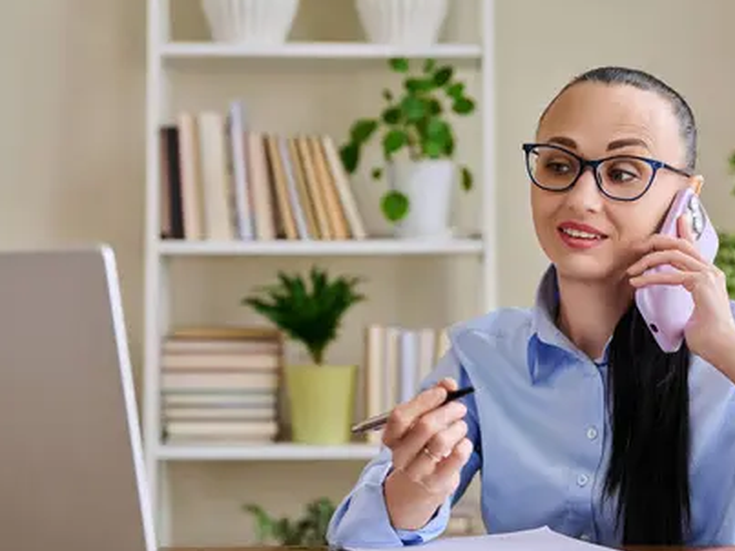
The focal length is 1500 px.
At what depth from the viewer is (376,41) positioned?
3186 mm

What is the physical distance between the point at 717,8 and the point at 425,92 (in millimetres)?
777

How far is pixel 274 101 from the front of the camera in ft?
11.2

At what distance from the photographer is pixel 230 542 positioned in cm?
335

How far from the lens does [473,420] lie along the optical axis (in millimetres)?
1887

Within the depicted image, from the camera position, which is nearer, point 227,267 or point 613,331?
point 613,331

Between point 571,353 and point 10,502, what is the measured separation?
915 mm

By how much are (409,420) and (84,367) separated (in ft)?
1.54

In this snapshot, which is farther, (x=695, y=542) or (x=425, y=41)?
(x=425, y=41)

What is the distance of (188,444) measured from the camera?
311 cm

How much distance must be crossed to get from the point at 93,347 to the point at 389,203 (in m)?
2.19

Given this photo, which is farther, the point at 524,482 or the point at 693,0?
the point at 693,0

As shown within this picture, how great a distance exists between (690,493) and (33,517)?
0.94m

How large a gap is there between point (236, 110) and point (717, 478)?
1.71m

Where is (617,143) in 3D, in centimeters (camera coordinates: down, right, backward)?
(-16, 29, -176)

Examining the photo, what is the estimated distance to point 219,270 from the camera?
3.40 meters

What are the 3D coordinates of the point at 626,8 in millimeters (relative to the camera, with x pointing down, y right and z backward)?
(-608, 590, -3410)

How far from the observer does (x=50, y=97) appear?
3.41 m

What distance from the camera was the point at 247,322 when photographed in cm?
339

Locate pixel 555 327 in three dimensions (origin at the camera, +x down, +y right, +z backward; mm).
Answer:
(63, 229, -1821)

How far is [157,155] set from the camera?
10.3ft
